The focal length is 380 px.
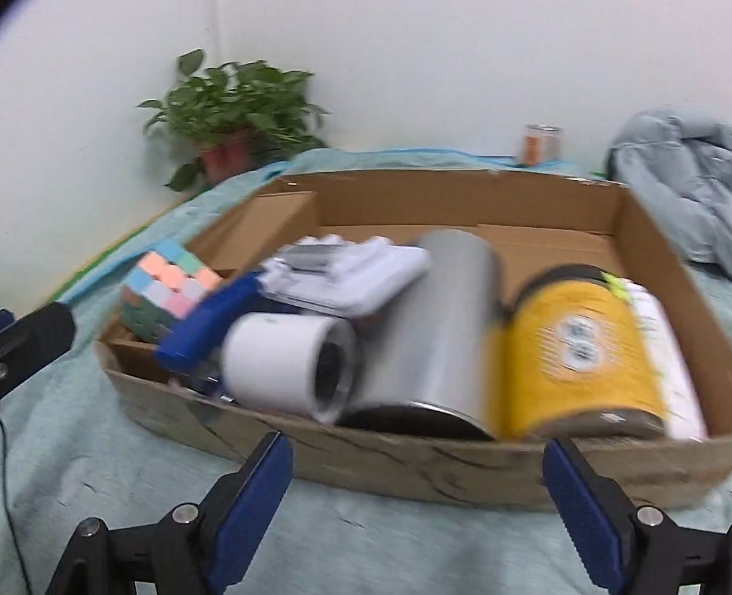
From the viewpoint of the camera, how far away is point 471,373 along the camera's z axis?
160 millimetres

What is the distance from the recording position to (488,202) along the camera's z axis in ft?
1.404

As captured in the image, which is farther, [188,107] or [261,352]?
[188,107]

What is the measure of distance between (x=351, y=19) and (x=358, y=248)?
876 mm

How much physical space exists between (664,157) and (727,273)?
17.7 cm

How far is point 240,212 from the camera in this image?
419 millimetres

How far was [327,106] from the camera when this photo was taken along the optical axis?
0.910 meters

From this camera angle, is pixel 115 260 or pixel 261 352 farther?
pixel 115 260

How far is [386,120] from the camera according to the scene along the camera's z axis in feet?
2.914

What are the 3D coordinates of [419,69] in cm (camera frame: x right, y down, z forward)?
(11.1, -56.3, 78.9)

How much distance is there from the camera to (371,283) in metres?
0.193

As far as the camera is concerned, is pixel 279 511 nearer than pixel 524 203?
Yes

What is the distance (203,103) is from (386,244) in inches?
30.26

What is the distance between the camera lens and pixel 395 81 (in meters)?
0.824

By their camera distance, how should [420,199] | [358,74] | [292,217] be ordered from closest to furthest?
[292,217], [420,199], [358,74]

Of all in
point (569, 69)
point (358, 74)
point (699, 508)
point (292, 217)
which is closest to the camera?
point (699, 508)

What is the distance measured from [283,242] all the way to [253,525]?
32.1 centimetres

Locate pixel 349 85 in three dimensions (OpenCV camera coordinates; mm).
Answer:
(-60, -553, 863)

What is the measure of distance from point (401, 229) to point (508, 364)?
312 millimetres

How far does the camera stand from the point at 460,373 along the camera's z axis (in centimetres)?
15.8

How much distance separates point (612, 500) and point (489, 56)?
0.932 m

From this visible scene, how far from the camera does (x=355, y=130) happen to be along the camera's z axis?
3.044 ft

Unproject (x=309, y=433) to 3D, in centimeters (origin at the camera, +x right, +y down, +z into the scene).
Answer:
(-2.9, 6.4, 16.9)
